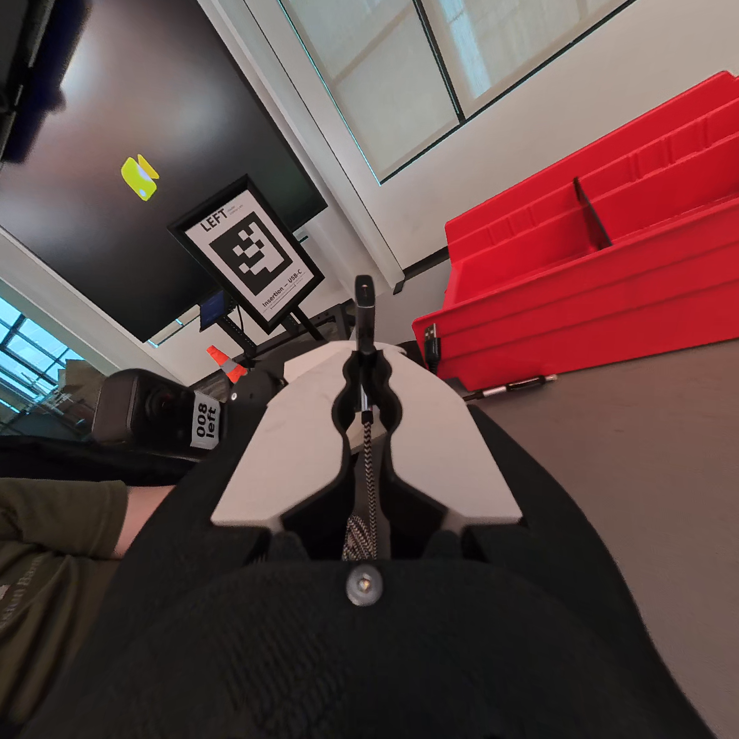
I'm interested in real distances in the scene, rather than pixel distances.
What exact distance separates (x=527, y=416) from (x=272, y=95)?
8.210 feet

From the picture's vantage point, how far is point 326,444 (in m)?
0.081

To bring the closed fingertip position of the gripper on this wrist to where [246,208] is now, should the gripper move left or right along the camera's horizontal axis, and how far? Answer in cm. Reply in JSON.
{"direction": "left", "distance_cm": 30.2}

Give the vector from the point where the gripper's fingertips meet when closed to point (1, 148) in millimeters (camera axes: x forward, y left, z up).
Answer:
(1228, 1629, 972)

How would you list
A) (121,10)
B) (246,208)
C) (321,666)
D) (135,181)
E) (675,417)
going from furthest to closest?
1. (135,181)
2. (121,10)
3. (246,208)
4. (675,417)
5. (321,666)

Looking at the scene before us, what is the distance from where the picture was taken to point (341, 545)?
0.817ft

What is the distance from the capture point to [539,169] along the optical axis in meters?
2.211

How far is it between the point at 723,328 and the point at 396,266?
8.970ft

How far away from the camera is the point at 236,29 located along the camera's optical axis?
1772 mm

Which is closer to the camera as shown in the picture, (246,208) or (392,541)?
(392,541)

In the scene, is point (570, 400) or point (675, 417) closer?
point (675, 417)

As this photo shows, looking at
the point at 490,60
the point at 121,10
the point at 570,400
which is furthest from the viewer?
the point at 490,60

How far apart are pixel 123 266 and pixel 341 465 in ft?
7.071

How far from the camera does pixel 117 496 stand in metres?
0.360

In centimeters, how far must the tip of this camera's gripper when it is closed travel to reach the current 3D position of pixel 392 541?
16.3

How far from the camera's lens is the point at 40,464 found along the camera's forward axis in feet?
1.738

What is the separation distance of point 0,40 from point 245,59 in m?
1.417

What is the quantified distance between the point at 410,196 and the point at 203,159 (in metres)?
1.693

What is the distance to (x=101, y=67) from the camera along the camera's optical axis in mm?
1107

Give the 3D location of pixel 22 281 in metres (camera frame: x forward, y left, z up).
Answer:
(3.359, 3.764, 0.957)

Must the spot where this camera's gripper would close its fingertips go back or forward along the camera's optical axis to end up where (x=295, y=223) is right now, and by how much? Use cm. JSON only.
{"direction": "forward", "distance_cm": 116.7}

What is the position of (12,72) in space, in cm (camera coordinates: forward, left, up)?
(110.5, 127.0, 105.8)

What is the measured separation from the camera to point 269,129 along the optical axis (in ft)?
3.680

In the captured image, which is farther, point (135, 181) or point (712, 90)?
point (135, 181)

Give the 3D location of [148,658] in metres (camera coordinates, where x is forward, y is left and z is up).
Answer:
(0.043, 0.030, -0.040)

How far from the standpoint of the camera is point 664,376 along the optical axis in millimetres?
211

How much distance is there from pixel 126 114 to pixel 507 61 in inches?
86.59
